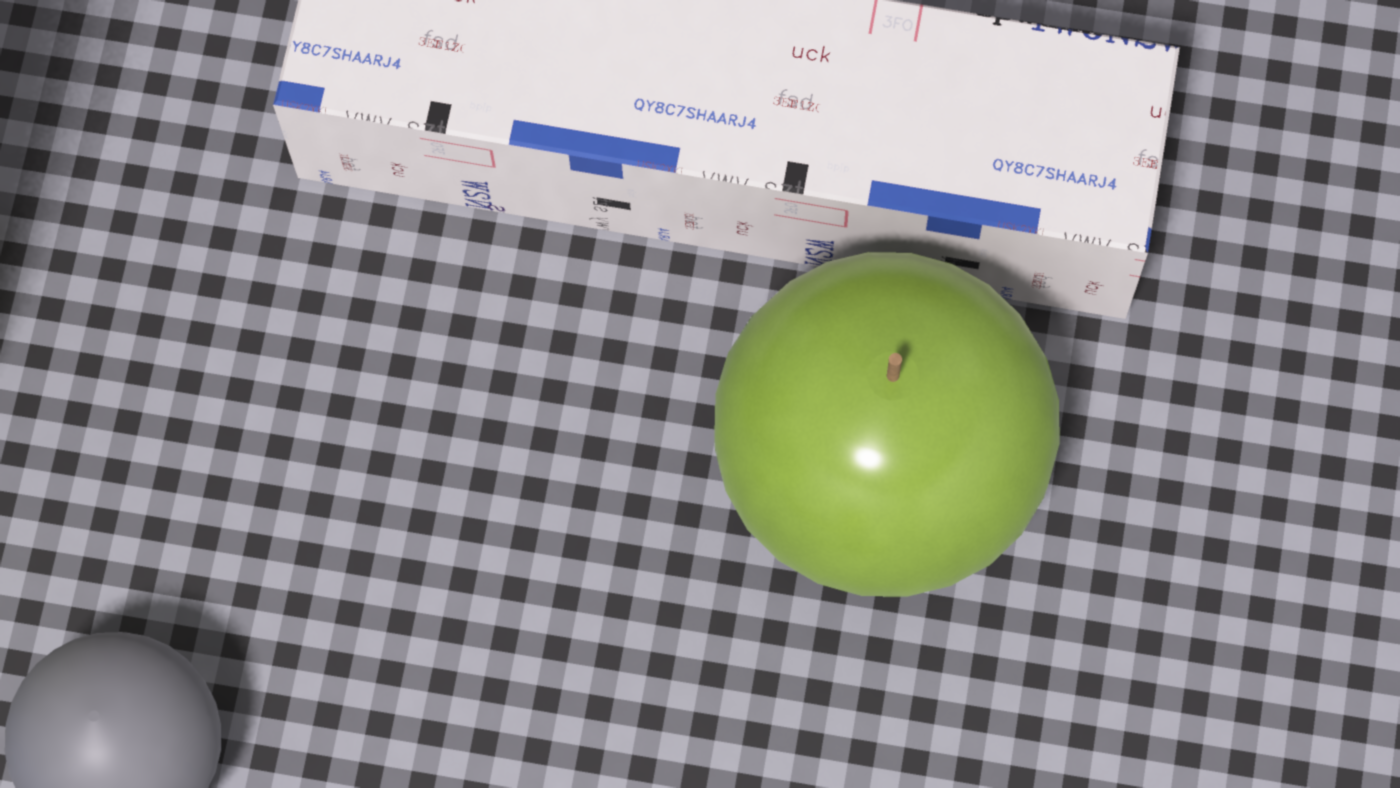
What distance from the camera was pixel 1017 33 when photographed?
691mm

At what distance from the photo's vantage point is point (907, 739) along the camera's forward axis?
689 millimetres

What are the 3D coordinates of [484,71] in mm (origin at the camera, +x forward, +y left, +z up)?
(690, 44, 67)

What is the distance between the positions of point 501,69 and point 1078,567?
0.521 feet

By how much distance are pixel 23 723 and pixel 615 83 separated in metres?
0.176

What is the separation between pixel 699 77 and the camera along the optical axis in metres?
0.689

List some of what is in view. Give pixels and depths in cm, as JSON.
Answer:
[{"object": "box", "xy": [753, 127], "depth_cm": 68.5}]

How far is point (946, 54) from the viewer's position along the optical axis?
0.690m

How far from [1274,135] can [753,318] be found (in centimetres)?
13.5

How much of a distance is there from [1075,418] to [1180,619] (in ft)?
0.159

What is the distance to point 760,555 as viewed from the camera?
70.2 centimetres

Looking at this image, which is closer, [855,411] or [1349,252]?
[855,411]

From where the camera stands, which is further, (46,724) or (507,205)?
(507,205)

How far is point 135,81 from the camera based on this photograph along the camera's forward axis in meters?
0.736

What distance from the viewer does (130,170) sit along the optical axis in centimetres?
73.0

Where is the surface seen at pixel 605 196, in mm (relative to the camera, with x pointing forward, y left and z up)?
(704, 20, 42)

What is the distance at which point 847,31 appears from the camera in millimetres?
691
